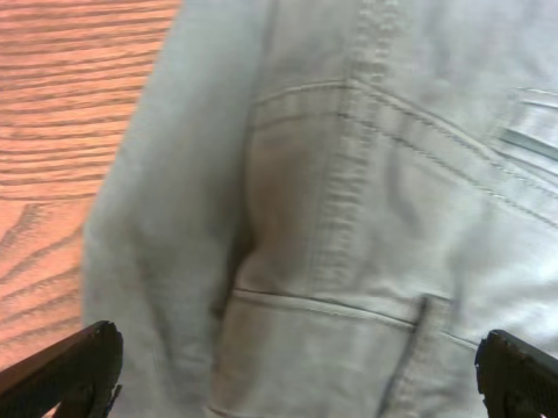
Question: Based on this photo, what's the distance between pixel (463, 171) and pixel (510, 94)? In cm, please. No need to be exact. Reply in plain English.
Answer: ~3 centimeters

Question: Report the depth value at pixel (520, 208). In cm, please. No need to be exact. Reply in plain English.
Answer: Somewhere near 14 centimeters.

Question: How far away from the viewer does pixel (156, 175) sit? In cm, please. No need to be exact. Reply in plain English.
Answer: Roughly 15 centimeters from the viewpoint.

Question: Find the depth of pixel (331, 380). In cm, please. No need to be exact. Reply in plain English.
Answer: Estimated at 15 centimeters.

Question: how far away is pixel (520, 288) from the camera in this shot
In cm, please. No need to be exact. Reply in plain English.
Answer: Its depth is about 14 centimeters.

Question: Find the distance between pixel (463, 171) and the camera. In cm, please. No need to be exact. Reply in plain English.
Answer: About 14 centimeters from the camera.

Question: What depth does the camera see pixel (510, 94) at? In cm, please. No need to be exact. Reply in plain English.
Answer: It's roughly 14 centimeters from the lens.

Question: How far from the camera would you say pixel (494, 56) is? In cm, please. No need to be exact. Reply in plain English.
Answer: About 14 centimeters from the camera.

